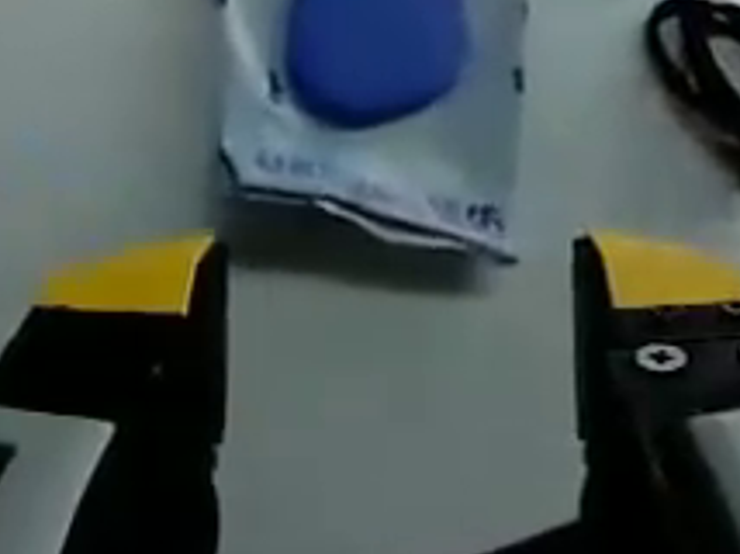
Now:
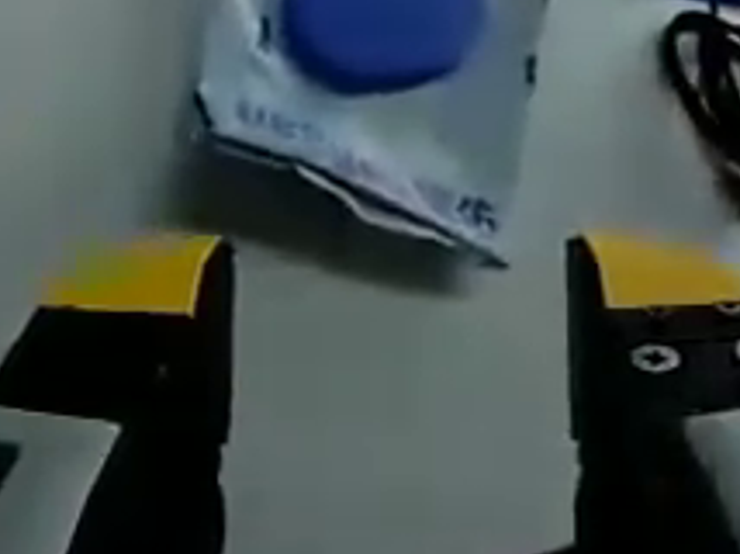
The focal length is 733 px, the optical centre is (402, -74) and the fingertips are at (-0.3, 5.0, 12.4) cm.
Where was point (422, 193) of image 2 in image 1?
[433, 208]
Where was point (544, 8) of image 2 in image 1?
[525, 21]
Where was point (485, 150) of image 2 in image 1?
[486, 159]
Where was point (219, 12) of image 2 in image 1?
[231, 74]
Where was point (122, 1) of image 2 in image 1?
[143, 79]
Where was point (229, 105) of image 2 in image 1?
[250, 156]
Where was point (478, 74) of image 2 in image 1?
[472, 91]
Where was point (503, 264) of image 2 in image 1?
[512, 260]
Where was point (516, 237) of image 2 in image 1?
[523, 234]
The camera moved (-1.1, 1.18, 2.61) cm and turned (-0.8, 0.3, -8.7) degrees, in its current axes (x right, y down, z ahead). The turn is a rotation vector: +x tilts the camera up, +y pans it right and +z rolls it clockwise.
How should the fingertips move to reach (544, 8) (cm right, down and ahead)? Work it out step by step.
In image 1: (525, 21)
Lens distortion: small
Without the rotation = (525, 21) rotated by (0.8, -0.3, 8.7) degrees = (506, 28)
Shift in x = 506 - 544 = -38 px
Pixels from centre = 506 - 402 = 104 px
Depth = (focal length * move right - pixels from centre * move ahead) / shift = (733 * (-1.1) - 104 * 2.61) / (-38) = (-806.3 - 271.44) / (-38) = -1077.74 / (-38) = 28.4 cm
Right of the camera = (x - centre x) * depth / focal length = (544 - 402) * 28.4 / 733 = 5.5 cm
Down from the camera = (y - centre y) * depth / focal length = (8 - (-74)) * 28.4 / 733 = 3.2 cm
Offset = (right, down, depth) - fingertips = (5.5, 3.2, 28.4) - (-0.3, 5.0, 12.4) = (5.8, -1.8, 16.0) cm
Between the fingers? no
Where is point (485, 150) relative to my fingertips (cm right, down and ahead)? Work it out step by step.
In image 1: (486, 159)
Lens distortion: small
Without the rotation = (486, 159) rotated by (0.8, -0.3, 8.7) degrees = (447, 157)
Shift in x = 447 - 485 = -38 px
Pixels from centre = 447 - 402 = 45 px
Depth = (focal length * move right - pixels from centre * move ahead) / shift = (733 * (-1.1) - 45 * 2.61) / (-38) = (-806.3 - 117.45) / (-38) = -923.75 / (-38) = 24.3 cm
Right of the camera: about 2.9 cm
Down from the camera: about 7.7 cm
Offset = (right, down, depth) - fingertips = (2.9, 7.7, 24.3) - (-0.3, 5.0, 12.4) = (3.2, 2.7, 11.9) cm
Between the fingers? no
